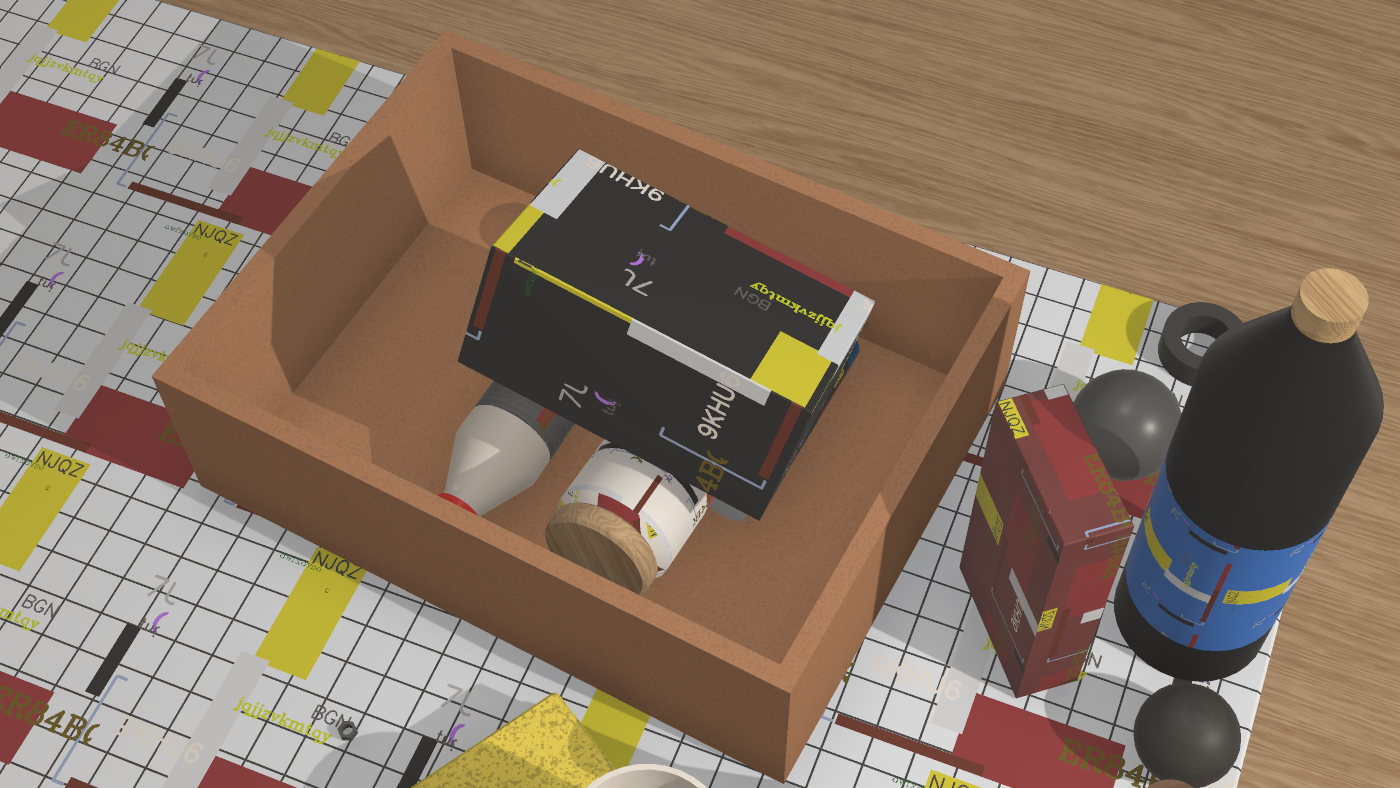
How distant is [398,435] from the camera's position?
46.19 inches

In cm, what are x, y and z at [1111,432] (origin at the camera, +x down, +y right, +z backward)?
(2.2, 24.0, -110.7)

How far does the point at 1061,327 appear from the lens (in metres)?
1.217

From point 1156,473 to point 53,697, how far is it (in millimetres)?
662

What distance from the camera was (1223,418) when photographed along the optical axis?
89.6 cm

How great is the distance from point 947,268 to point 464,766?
395 millimetres

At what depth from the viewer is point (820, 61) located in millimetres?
2463

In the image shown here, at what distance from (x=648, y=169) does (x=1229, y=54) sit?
58.88 inches

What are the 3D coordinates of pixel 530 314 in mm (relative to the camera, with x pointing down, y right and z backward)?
(-42, -89, -993)

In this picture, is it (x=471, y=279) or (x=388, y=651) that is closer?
(x=388, y=651)

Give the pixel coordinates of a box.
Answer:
[1042,539]

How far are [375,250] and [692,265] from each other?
0.286 m

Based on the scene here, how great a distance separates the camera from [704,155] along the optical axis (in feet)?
3.757

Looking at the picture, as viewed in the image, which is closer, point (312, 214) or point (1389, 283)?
point (312, 214)

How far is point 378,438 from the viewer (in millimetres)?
1172

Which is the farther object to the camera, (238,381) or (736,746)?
(238,381)

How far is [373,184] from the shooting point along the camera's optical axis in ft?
3.852

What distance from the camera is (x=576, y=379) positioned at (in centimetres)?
100.7
